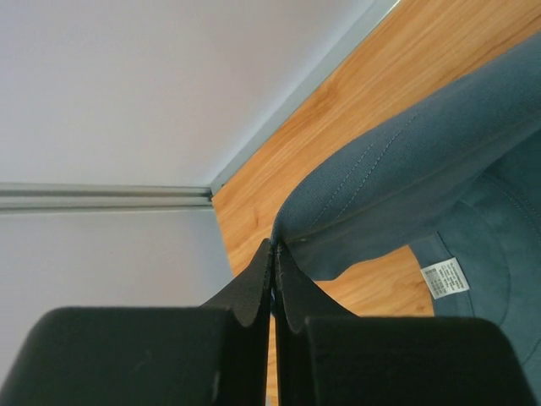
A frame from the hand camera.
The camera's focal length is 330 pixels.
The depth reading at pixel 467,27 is 26 centimeters.
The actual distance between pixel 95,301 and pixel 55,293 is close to 5 centimeters.
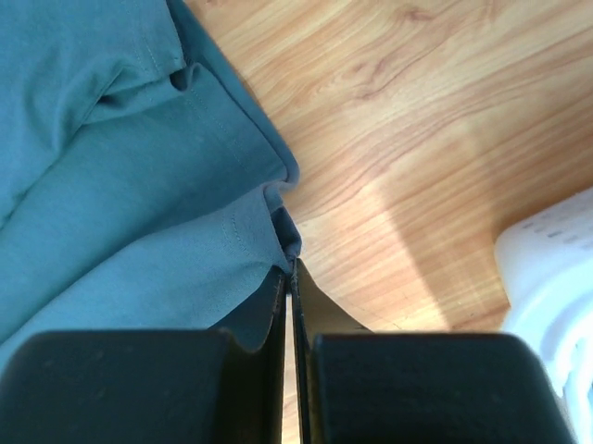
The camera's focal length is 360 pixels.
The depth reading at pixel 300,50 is 19 centimeters.
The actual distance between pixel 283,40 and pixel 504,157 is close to 14 centimeters.
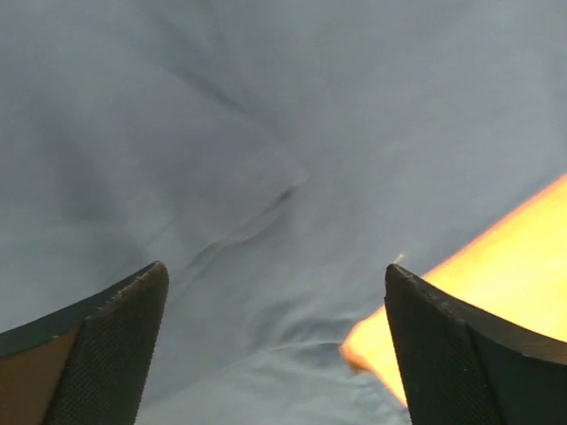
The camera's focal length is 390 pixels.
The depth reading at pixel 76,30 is 16 centimeters.
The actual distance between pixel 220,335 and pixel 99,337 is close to 11 centimeters.
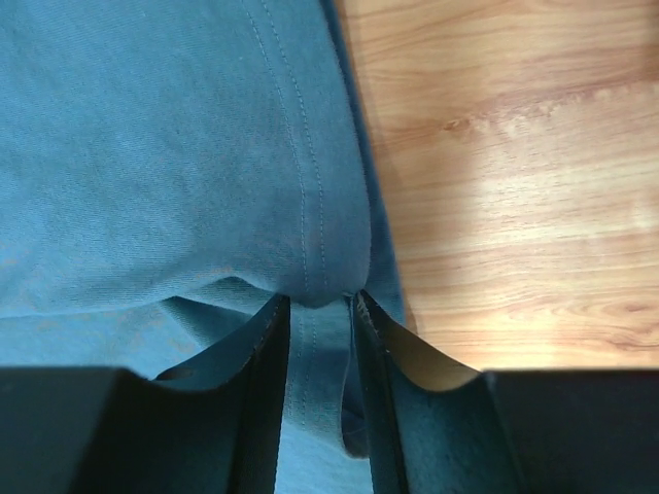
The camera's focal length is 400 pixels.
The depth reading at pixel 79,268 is 16 centimeters.
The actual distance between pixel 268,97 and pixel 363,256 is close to 6 centimeters.
